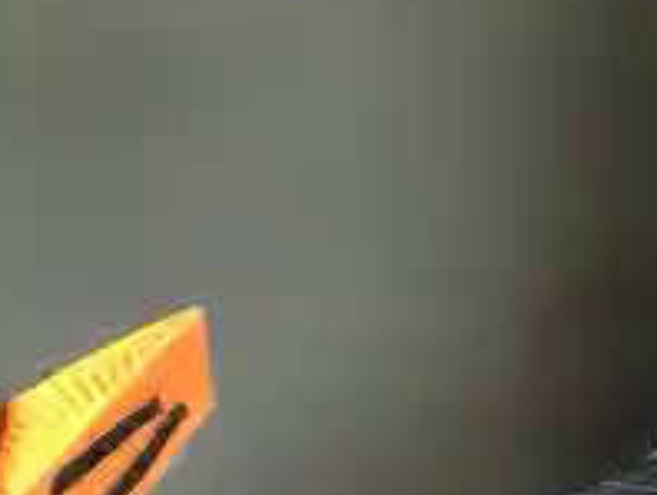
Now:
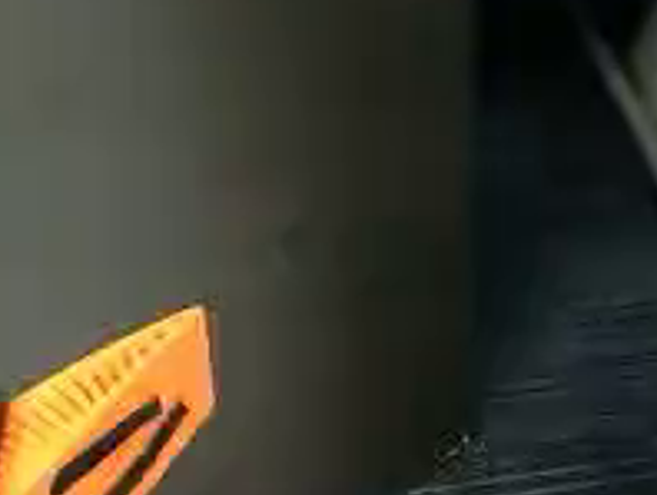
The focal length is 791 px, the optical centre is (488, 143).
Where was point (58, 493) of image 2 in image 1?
on the gripper
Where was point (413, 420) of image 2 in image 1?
[627, 412]
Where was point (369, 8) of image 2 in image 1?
out of view
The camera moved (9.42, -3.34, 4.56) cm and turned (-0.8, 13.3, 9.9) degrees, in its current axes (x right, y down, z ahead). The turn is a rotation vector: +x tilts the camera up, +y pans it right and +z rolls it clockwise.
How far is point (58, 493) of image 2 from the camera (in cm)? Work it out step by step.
Match in image 1: it moves with the camera, so can't triangulate
Depth by eye ≈ 12.9 cm
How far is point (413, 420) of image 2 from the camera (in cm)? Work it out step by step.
Match in image 1: (627, 412)
Lens distortion: small
With the camera's turn undone = (627, 412) rotated by (0.8, -13.3, -9.9) degrees = (485, 383)
Disparity in x = 485 − 413 = 72 px
Pixels from centre = 485 − 488 = -3 px
Depth = (focal length × move right − pixels from centre × move ahead) / disparity = (791 × 9.42 − (-3) × 4.56) / 72 = (7451.22 − (-13.68)) / 72 = 7464.9 / 72 = 103.7 cm
